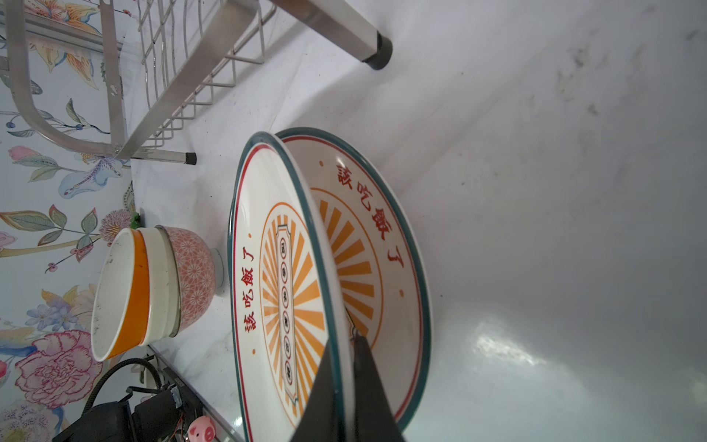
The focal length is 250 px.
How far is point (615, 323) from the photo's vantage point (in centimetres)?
8.7

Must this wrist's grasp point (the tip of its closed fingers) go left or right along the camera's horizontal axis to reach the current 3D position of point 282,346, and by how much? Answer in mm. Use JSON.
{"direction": "left", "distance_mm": 40}

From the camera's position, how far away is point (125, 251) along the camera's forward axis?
28.1 centimetres

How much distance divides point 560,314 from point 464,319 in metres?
0.037

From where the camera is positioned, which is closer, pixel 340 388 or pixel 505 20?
pixel 340 388

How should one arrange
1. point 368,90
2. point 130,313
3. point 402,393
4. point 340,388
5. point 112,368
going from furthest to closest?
point 112,368
point 130,313
point 368,90
point 402,393
point 340,388

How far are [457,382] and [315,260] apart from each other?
109 millimetres

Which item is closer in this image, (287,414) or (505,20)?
(505,20)

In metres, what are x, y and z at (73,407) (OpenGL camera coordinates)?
(-0.629, -0.434, -0.575)

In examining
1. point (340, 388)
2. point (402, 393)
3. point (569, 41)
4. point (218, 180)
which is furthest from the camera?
point (218, 180)

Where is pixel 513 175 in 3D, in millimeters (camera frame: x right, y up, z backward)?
(70, 13, -103)

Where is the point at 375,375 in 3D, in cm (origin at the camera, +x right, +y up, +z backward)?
(0.9, -4.6, -7.2)

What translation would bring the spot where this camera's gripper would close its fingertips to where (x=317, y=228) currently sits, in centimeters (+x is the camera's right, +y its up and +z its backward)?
(-0.7, 4.5, 2.0)

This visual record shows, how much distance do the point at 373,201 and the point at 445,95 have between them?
59 mm

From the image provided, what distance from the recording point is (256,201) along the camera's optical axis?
7.35 inches

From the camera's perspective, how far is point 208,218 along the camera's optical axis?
326mm

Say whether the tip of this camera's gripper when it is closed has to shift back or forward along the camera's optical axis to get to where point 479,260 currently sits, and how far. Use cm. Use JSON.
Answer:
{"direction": "forward", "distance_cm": 2.0}

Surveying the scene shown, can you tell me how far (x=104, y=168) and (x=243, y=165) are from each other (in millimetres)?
739

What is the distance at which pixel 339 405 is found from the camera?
63 mm

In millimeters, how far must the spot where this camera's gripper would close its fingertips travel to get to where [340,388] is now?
31

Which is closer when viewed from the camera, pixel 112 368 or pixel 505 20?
pixel 505 20

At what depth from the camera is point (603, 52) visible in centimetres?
8.4

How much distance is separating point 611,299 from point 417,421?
0.114 metres

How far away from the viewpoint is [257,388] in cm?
19.2

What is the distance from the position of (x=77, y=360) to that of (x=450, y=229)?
890 millimetres

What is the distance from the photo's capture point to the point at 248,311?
216 mm

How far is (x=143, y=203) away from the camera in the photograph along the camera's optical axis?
58.0 centimetres
